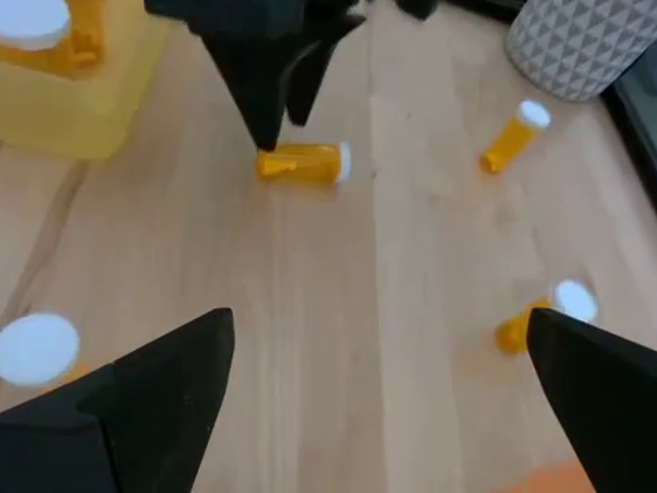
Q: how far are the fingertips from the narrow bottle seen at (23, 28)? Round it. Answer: 9 in
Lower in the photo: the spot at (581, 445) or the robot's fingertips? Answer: the spot at (581, 445)
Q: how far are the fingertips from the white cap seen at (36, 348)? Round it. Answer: 5 in
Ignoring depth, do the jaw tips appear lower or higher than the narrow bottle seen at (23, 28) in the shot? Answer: lower
